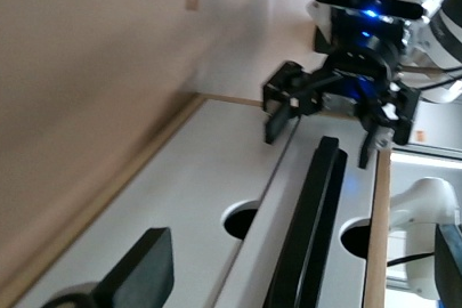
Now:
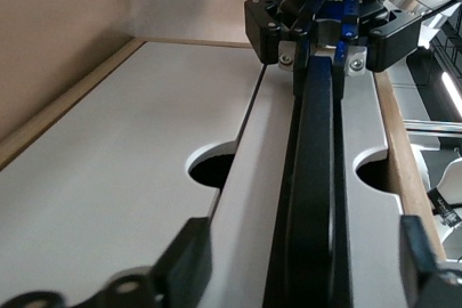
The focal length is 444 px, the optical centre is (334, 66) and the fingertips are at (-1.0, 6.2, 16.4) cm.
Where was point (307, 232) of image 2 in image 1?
[284, 287]
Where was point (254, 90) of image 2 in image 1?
[281, 154]
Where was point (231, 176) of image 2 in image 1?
[250, 230]
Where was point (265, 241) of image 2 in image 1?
[263, 289]
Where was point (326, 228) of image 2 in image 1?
[296, 287]
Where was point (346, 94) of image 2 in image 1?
[351, 163]
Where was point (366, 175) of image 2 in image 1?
[350, 238]
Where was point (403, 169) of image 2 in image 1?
[374, 240]
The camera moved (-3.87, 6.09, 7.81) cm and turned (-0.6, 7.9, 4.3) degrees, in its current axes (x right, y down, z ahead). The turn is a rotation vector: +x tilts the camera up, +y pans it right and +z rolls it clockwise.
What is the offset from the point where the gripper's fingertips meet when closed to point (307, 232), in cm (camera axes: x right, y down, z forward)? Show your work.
In image 1: (284, 287)
Lens distortion: small
Corrected for the turn = (284, 287) rotated by (0.6, -7.9, -4.3) degrees = (238, 292)
Shift in x = 238 - 307 = -69 px
Pixels from centre = 238 - 334 = -96 px
Depth = (focal length · move right - pixels from centre · move ahead) / shift = (444 · (-3.87) - (-96) · 7.81) / (-69) = (-1718.28 - (-749.76)) / (-69) = -968.52 / (-69) = 14.0 cm
Right of the camera = (x - centre x) · depth / focal length = (307 - 334) · 14.0 / 444 = -0.9 cm
Down from the camera = (y - centre y) · depth / focal length = (232 - 66) · 14.0 / 444 = 5.2 cm
Offset = (right, down, depth) - fingertips = (-0.9, 5.2, 14.0) - (-1.0, 6.2, 16.4) = (0.1, -1.0, -2.4) cm
Between the fingers? maybe
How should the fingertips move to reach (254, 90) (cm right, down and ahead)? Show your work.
In image 1: (281, 154)
Lens distortion: small
Corrected for the turn = (281, 154) rotated by (0.6, -7.9, -4.3) degrees = (225, 157)
Shift in y = 157 - 90 = 67 px
Pixels from centre = 157 - 66 = 91 px
Depth = (focal length · move down - pixels from centre · move ahead) / shift = (444 · 6.09 - 91 · 7.81) / 67 = (2703.96 - 710.71) / 67 = 1993.25 / 67 = 29.8 cm
Right of the camera = (x - centre x) · depth / focal length = (254 - 334) · 29.8 / 444 = -5.4 cm
Down from the camera = (y - centre y) · depth / focal length = (90 - 66) · 29.8 / 444 = 1.6 cm
Offset = (right, down, depth) - fingertips = (-5.4, 1.6, 29.8) - (-1.0, 6.2, 16.4) = (-4.4, -4.6, 13.4) cm
Between the fingers? no
